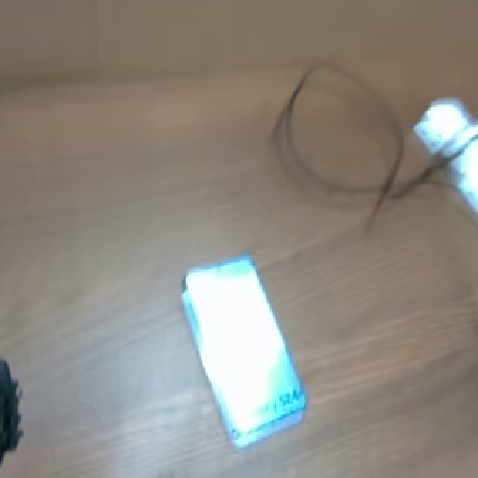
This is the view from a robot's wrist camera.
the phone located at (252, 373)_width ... 8 centimetres
